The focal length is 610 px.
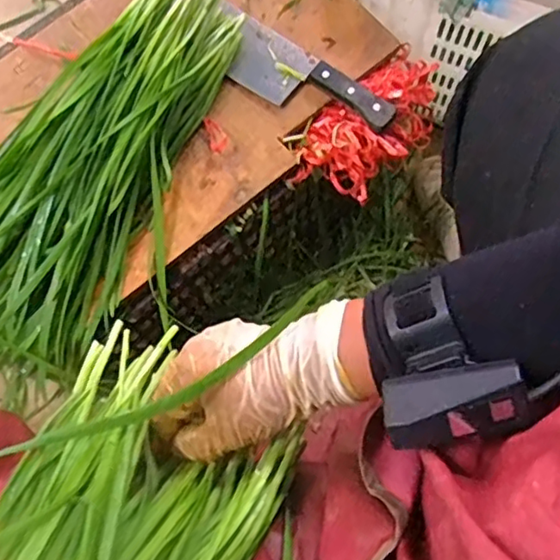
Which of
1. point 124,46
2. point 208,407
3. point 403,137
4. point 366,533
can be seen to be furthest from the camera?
point 403,137

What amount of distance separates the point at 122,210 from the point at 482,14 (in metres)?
0.444

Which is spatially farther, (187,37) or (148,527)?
(187,37)

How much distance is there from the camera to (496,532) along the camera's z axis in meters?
0.236

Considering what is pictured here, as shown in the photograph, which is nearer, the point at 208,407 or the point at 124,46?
the point at 208,407

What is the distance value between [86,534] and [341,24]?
0.558 m

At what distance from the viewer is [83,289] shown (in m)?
0.578

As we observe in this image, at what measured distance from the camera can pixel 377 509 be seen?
33.4 centimetres

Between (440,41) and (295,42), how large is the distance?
0.206 metres

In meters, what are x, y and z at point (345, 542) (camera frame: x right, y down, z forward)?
(0.036, 0.145, 0.336)

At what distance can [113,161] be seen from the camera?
22.85 inches

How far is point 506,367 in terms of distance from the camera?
0.301m

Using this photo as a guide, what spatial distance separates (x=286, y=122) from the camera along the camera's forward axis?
637 millimetres

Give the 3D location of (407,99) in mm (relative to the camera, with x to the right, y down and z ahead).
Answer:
(131, -185, 621)

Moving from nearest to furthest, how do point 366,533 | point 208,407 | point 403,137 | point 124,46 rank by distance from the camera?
point 366,533, point 208,407, point 124,46, point 403,137

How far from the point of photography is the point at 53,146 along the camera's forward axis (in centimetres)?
57.5

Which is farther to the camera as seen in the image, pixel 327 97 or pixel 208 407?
pixel 327 97

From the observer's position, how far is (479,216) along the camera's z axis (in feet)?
1.696

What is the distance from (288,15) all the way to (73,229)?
1.091 ft

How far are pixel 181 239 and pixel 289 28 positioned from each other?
0.877 ft

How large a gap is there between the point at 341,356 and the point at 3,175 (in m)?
0.399

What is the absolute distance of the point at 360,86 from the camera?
625 millimetres

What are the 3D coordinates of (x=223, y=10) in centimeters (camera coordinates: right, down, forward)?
(-6.1, -29.0, 65.8)
